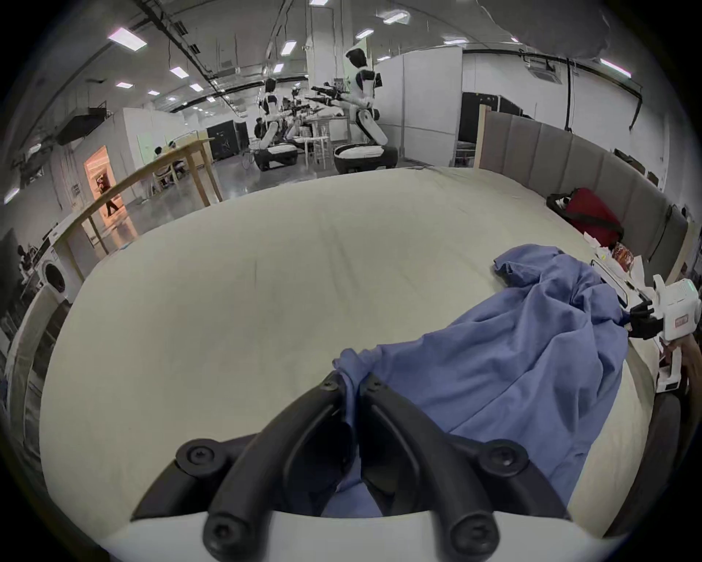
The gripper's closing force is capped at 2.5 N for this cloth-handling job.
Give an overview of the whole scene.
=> A black gripper holds one end of a blue cloth over a pale bed-like surface with a grey padded headboard, while another gripper is at the cloth's far side. A red and black bag sits near the headboard. Behind is a large, brightly lit indoor space with white and black robots and a wooden table.
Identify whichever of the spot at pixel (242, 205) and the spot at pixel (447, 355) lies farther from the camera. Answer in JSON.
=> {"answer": "spot at pixel (242, 205)"}
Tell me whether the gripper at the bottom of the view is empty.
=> No, its black jaws are pinching a piece of blue fabric.
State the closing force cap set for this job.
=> 2.5 N
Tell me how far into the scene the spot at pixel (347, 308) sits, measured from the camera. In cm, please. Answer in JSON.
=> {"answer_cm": 24.9}
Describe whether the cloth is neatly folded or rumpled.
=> The cloth is rumpled, with loose creases running through it.
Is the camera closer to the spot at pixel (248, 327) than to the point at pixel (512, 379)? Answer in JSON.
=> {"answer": false}
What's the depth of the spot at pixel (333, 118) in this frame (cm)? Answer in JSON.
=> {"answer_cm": 266.2}
